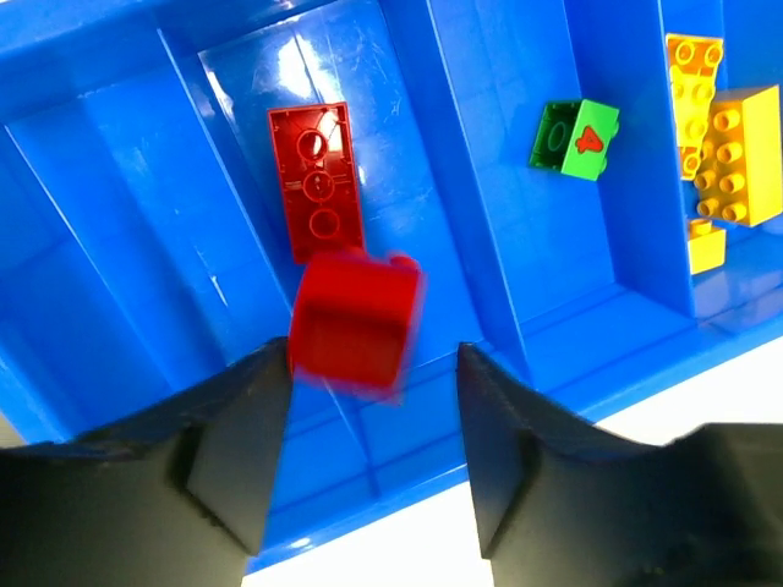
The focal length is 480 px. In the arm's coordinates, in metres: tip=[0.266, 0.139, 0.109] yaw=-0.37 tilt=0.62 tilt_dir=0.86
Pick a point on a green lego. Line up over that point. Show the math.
Green lego: at (578, 129)
Where the gripper would land: (371, 351)
Offset right in the picture ≈ 0.101 m
Offset up in the picture ≈ 0.069 m
Picture right, in the arm's axes = (cos(yaw), sin(yaw)) = (cos(-0.37), sin(-0.37)) = (0.932, -0.362)
Picture up, in the arm's axes = (-sin(yaw), cos(yaw)) = (0.362, 0.932)
Move = offset right × picture right + offset up × picture up = 0.101 × (0.932, -0.362) + 0.069 × (0.362, 0.932) = (0.119, 0.028) m
New position = tip + move = (0.266, 0.139) + (0.119, 0.028) = (0.385, 0.167) m
Distance to move = √(0.119² + 0.028²) = 0.122 m
Lined up before the move (within 0.02 m)? 0.122 ≥ 0.02, so no
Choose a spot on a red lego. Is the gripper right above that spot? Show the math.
Red lego: at (311, 135)
Where the gripper would land: (371, 351)
Offset right in the picture ≈ -0.011 m
Offset up in the picture ≈ 0.065 m
Picture right, in the arm's axes = (cos(yaw), sin(yaw)) = (cos(-0.37), sin(-0.37)) = (0.932, -0.362)
Picture up, in the arm's axes = (-sin(yaw), cos(yaw)) = (0.362, 0.932)
Move = offset right × picture right + offset up × picture up = -0.011 × (0.932, -0.362) + 0.065 × (0.362, 0.932) = (0.013, 0.065) m
New position = tip + move = (0.266, 0.139) + (0.013, 0.065) = (0.279, 0.204) m
Distance to move = √(0.013² + 0.065²) = 0.066 m
Lined up (within 0.02 m)? 0.066 ≥ 0.02, so no
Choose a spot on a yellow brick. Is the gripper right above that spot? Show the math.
Yellow brick: at (738, 180)
Where the gripper would land: (371, 351)
Offset right in the picture ≈ 0.195 m
Offset up in the picture ≈ 0.047 m
Picture right, in the arm's axes = (cos(yaw), sin(yaw)) = (cos(-0.37), sin(-0.37)) = (0.932, -0.362)
Picture up, in the arm's axes = (-sin(yaw), cos(yaw)) = (0.362, 0.932)
Move = offset right × picture right + offset up × picture up = 0.195 × (0.932, -0.362) + 0.047 × (0.362, 0.932) = (0.199, -0.027) m
New position = tip + move = (0.266, 0.139) + (0.199, -0.027) = (0.465, 0.112) m
Distance to move = √(0.199² + (-0.027)²) = 0.201 m
Lined up (within 0.02 m)? 0.201 ≥ 0.02, so no
